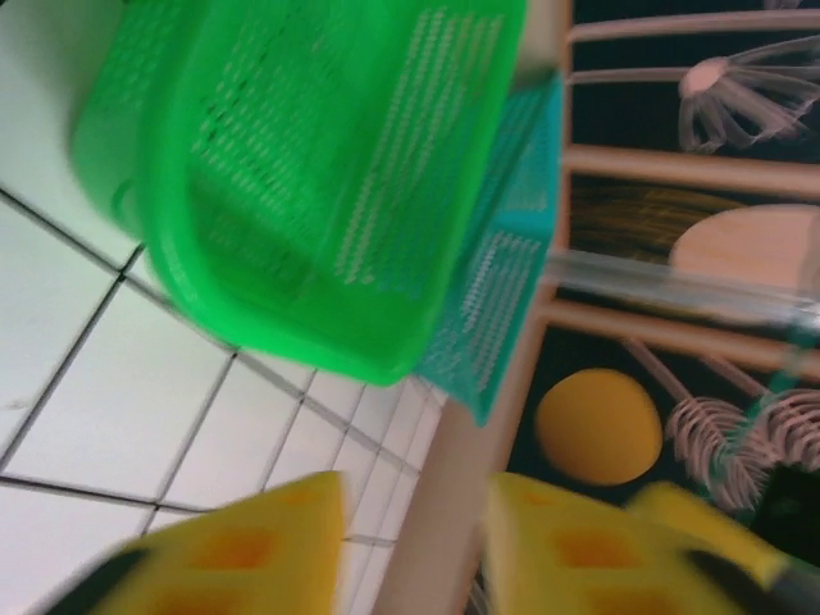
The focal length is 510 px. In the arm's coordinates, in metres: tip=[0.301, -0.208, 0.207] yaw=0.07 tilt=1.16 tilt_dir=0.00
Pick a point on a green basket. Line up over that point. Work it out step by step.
Green basket: at (288, 147)
Going straight down, the gripper lands: left of the image
Offset right in the image ≈ 0.217 m
Offset up in the image ≈ 0.003 m
Image right, in the arm's axes = (cos(yaw), sin(yaw)) = (cos(0.07), sin(0.07)) = (0.998, 0.070)
Image up, in the arm's axes = (-sin(yaw), cos(yaw)) = (-0.070, 0.998)
Move = offset right · image right + offset up · image up = 0.217 · (0.998, 0.070) + 0.003 · (-0.070, 0.998) = (0.216, 0.018) m
Target = tip + move = (0.301, -0.208) + (0.216, 0.018) = (0.517, -0.190) m
Distance to move = √(0.216² + 0.018²) = 0.217 m
Already lined up (within 0.02 m)? 0.217 ≥ 0.02, so no
